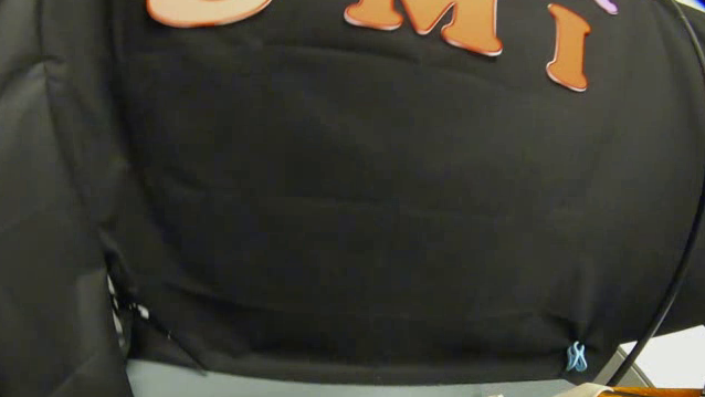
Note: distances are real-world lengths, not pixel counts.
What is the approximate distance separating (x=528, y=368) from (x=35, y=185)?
144.5 centimetres

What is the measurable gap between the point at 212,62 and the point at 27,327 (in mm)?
696

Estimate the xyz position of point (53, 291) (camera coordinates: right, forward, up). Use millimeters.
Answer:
(-613, 512, -176)

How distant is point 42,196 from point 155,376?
2.259 feet

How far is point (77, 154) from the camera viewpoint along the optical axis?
59.4 centimetres

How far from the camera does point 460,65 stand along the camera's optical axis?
26.73 inches

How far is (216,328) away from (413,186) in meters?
0.68

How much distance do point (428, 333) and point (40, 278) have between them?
1.02m

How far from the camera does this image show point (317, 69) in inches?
25.75

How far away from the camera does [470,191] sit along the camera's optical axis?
31.25 inches

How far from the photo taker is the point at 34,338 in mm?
423

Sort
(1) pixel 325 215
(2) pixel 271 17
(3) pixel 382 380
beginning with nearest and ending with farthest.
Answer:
(2) pixel 271 17, (1) pixel 325 215, (3) pixel 382 380

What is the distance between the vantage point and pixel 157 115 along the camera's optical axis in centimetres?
64.2

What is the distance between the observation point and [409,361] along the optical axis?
1006 millimetres

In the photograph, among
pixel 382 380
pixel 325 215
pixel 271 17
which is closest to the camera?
pixel 271 17

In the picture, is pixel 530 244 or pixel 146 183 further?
pixel 530 244

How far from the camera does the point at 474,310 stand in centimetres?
94.0

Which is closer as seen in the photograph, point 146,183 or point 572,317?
point 146,183

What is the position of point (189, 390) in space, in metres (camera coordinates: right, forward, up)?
(-0.457, 0.773, -0.599)

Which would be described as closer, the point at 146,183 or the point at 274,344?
the point at 146,183

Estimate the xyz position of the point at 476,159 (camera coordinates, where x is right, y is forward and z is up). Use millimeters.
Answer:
(279, 764, 110)

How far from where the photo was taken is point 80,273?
599 millimetres

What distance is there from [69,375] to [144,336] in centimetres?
38.1
